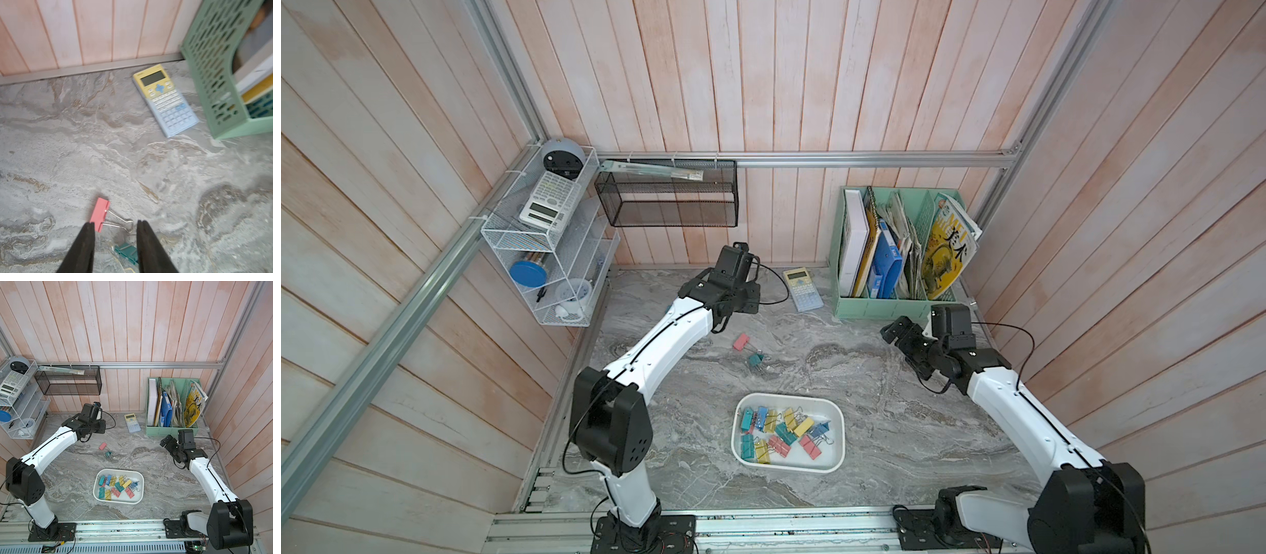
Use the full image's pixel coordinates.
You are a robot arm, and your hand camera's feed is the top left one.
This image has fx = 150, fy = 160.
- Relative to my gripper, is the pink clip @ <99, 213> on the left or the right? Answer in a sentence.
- For alignment with the pink clip @ <99, 213>, the direction of travel is left.
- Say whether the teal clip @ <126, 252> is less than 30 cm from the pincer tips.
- Yes
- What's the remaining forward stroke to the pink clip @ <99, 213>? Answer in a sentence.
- Along the gripper's pointing direction, the pink clip @ <99, 213> lies ahead of the fingertips by 12.4 cm.
